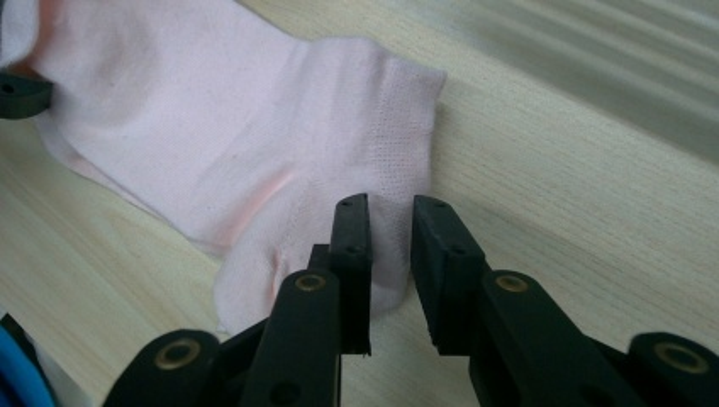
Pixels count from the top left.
Question: Camera-to-point (150, 17) range? Tell me briefly.
Answer: Roughly 0.146 m from the viewpoint.

Question: Camera-to-point (304, 204) range? Tell me briefly.
Answer: Roughly 0.101 m from the viewpoint.

Question: Camera-to-point (611, 185) range? Tell me briefly.
Answer: Roughly 0.109 m from the viewpoint.

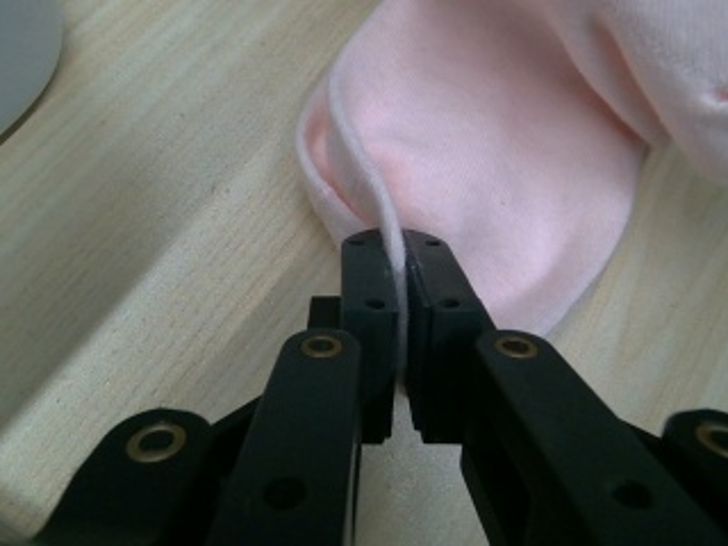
Question: Camera-to-point (151, 251) range? Tell me briefly.
Answer: Roughly 0.108 m from the viewpoint.

Question: Camera-to-point (458, 237) range? Tell me briefly.
Answer: Roughly 0.103 m from the viewpoint.

Question: Camera-to-point (23, 376) range? Tell me briefly.
Answer: Roughly 0.097 m from the viewpoint.

